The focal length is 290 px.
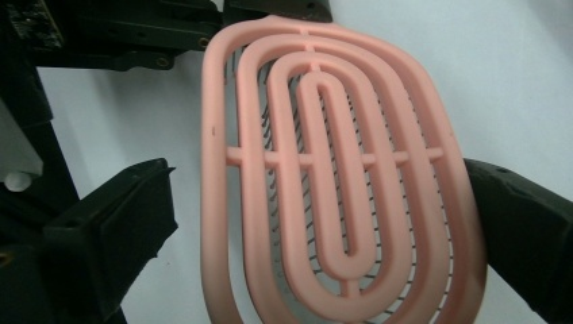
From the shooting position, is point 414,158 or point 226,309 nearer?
point 226,309

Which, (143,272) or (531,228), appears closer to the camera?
(531,228)

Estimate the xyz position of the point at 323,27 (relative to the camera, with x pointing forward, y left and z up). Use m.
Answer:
(0.098, -0.013, 0.045)

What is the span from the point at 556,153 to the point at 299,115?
14.1cm

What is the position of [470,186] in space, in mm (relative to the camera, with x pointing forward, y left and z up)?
(82, -52, -7)

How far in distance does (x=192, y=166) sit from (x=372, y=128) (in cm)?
9.7

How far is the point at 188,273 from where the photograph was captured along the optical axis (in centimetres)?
14.0

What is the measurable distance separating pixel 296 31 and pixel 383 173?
5.4 cm

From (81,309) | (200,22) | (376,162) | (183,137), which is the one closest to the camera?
(81,309)

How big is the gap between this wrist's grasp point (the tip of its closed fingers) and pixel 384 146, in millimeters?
36

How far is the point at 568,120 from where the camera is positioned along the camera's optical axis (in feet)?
0.475

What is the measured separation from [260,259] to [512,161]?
5.45 inches

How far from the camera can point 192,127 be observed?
0.152 m

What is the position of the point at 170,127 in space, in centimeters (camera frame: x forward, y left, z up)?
(15.2, 6.0, 1.8)

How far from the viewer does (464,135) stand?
146 mm

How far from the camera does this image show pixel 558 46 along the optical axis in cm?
15.1

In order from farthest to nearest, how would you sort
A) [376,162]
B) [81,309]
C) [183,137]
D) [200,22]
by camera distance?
1. [183,137]
2. [200,22]
3. [376,162]
4. [81,309]

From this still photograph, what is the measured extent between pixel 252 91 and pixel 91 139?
0.117m

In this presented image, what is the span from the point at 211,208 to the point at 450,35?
157 millimetres

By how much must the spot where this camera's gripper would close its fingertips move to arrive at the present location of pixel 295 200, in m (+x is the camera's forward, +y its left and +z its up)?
(-0.040, 0.007, -0.003)

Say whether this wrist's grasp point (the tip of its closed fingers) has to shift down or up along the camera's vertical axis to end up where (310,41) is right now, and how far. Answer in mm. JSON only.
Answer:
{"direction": "up", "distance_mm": 45}

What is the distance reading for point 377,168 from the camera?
0.081 m

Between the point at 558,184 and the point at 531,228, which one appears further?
the point at 558,184

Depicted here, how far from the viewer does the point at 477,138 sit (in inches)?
5.72

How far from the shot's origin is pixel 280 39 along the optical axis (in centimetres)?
9.1

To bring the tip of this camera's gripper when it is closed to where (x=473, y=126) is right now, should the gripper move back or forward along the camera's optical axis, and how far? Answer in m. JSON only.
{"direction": "forward", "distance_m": 0.034}

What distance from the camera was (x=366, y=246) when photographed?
0.072 meters
